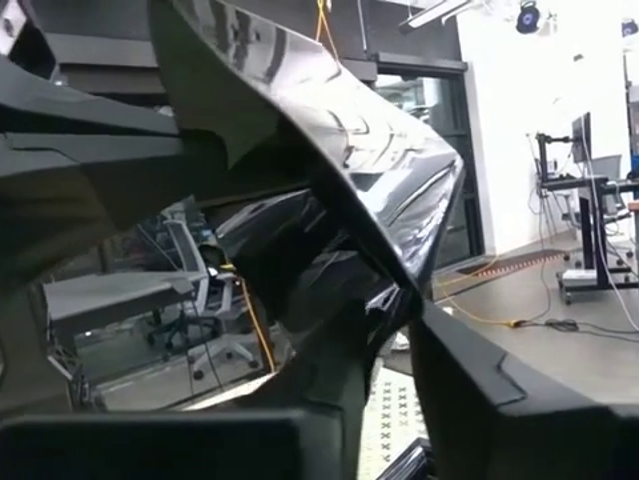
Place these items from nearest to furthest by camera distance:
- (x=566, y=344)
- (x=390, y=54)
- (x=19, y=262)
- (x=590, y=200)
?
(x=19, y=262) < (x=566, y=344) < (x=590, y=200) < (x=390, y=54)

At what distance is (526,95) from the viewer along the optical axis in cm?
486.2

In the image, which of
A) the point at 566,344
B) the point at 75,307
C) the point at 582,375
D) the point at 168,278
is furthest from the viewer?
the point at 566,344

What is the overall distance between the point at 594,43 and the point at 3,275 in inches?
235.80

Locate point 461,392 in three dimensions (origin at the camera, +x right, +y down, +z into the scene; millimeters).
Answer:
(22, 24, 66)

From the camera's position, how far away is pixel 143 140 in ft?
0.407

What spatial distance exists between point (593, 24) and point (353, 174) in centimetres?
599.2

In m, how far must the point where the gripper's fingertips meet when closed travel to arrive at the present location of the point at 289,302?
0.035

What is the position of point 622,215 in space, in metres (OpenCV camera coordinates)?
(2.478, -0.201, 3.317)

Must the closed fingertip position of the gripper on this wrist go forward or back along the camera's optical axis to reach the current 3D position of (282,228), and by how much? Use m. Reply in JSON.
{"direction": "forward", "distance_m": 0.022}

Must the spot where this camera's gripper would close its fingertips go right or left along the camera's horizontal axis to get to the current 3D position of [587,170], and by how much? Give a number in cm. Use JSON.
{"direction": "right", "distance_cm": 209.7}

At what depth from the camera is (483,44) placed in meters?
4.898

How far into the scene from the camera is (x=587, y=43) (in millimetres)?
4662

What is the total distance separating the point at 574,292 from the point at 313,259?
394.1 cm

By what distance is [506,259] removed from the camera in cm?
494.2

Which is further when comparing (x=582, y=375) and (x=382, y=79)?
(x=382, y=79)

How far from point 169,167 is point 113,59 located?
3490mm

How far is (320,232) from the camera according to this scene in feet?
0.404

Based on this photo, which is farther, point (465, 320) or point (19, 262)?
point (465, 320)

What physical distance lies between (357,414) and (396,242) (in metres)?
0.041

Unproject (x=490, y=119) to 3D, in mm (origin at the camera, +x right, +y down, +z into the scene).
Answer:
(2030, -1427, 4943)

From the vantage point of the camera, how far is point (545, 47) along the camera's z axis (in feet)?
15.651

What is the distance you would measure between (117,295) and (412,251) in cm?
110.8

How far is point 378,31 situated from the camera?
4.486m

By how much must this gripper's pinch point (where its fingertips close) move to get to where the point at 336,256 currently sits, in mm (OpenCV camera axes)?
(-14, -14, 13)

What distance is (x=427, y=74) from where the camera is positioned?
499.6cm

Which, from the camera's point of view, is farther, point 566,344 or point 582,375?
point 566,344
